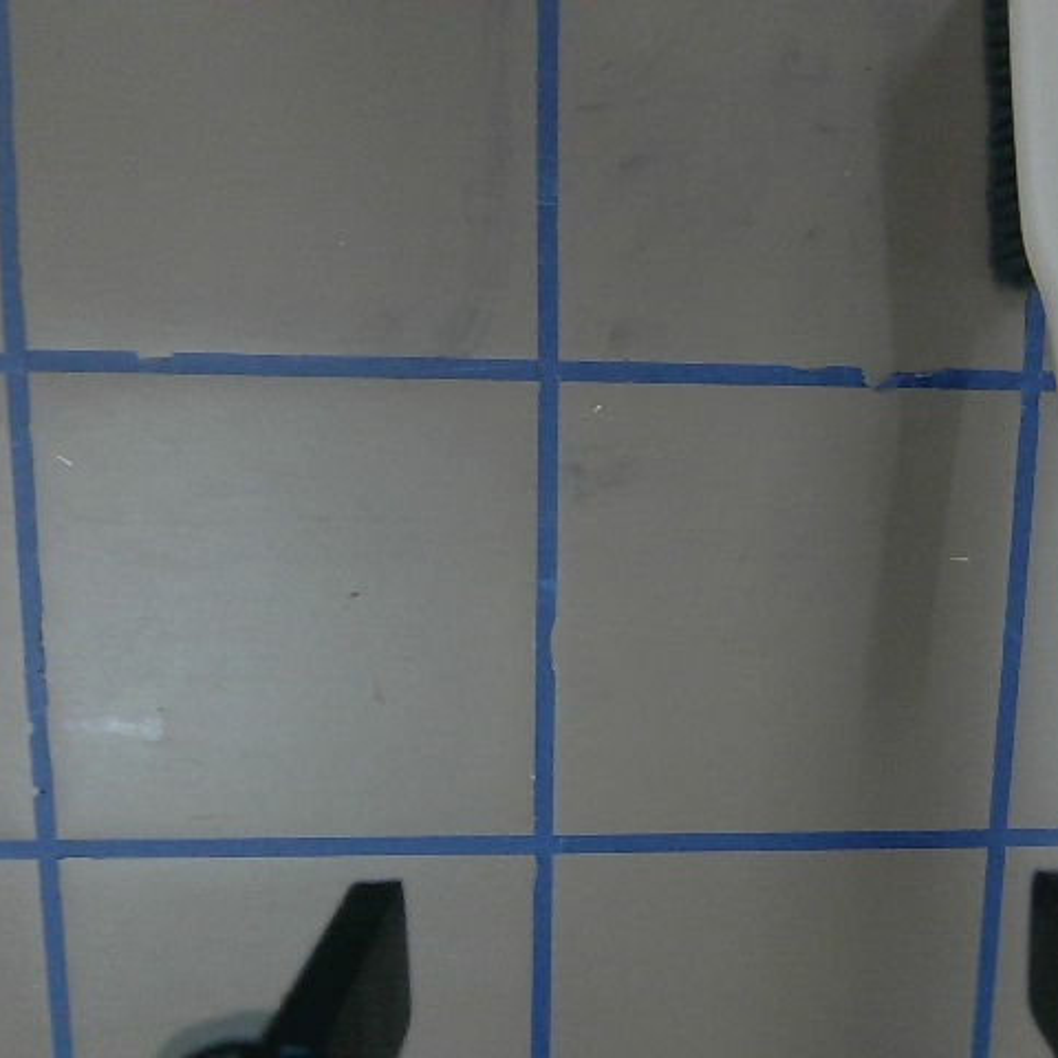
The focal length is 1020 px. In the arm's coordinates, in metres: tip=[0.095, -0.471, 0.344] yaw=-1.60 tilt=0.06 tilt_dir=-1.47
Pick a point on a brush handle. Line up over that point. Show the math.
Brush handle: at (1056, 34)
Going straight down, the gripper lands at: (620, 587)
Gap right in the image ≈ 0.185 m
Gap up in the image ≈ 0.242 m
Image right, in the arm's axes = (cos(yaw), sin(yaw)) = (cos(-1.60), sin(-1.60)) = (-0.029, -1.000)
Image up, in the arm's axes = (-sin(yaw), cos(yaw)) = (1.000, -0.029)
Move = gap right · image right + gap up · image up = 0.185 · (-0.029, -1.000) + 0.242 · (1.000, -0.029) = (0.237, -0.192) m
Target = tip + move = (0.095, -0.471) + (0.237, -0.192) = (0.332, -0.663) m
Distance to move = √(0.237² + (-0.192)²) = 0.305 m
Lined up already (within 0.02 m)? 0.305 ≥ 0.02, so no
